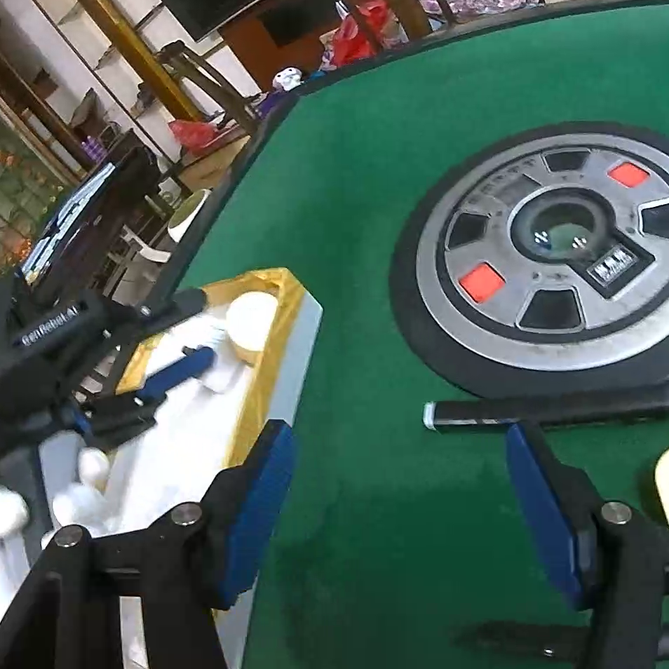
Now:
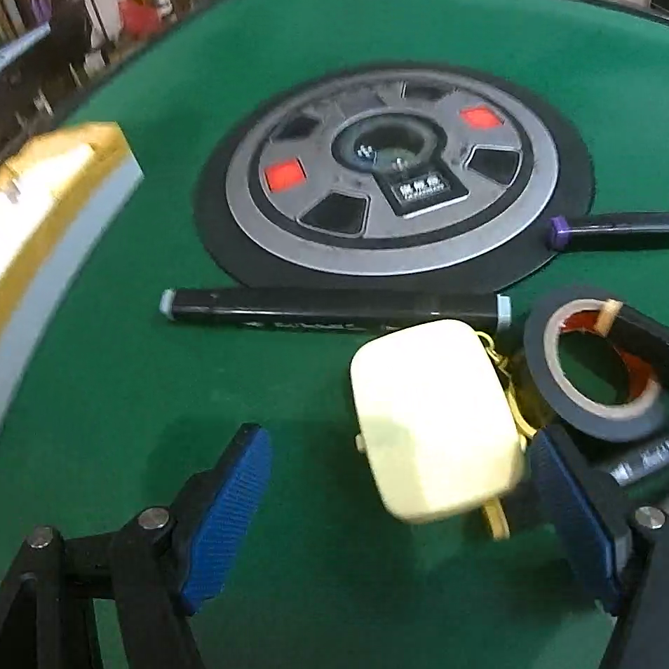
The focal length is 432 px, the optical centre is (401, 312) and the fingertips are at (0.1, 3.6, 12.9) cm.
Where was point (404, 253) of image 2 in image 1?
[627, 334]
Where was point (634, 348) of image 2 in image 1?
out of view
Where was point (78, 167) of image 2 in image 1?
[270, 322]
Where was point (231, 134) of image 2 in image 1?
[400, 250]
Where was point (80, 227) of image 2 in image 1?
[286, 378]
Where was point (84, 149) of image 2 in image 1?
[267, 302]
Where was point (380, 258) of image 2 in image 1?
[609, 345]
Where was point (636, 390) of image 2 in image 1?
out of view
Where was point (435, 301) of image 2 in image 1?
out of view
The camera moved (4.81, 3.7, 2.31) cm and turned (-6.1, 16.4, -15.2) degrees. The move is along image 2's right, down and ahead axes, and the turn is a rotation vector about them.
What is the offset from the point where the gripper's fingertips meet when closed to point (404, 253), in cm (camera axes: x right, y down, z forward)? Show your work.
In image 1: (627, 334)
Lens distortion: too large to triangulate
Depth by eye ≈ 19.3 cm
Right of the camera = (x - centre x) × depth / focal length = (404 - 401) × 19.3 / 432 = 0.1 cm
Down from the camera = (y - centre y) × depth / focal length = (253 - 312) × 19.3 / 432 = -2.6 cm
From the fingertips = (right, down, depth) - fingertips = (0.1, -2.6, 19.3) - (0.1, 3.6, 12.9) = (0.0, -6.2, 6.4) cm
If I closed now, would that point be between the fingertips? no
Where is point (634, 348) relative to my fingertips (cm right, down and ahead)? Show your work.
In image 1: out of view, so can't triangulate
Depth by eye ≈ 13.7 cm
Right of the camera ≈ 8.3 cm
Down from the camera ≈ 1.3 cm
From the fingertips = (right, down, depth) - fingertips = (8.3, 1.3, 13.7) - (0.1, 3.6, 12.9) = (8.2, -2.3, 0.8) cm
If I closed now, would that point be between the fingertips? no
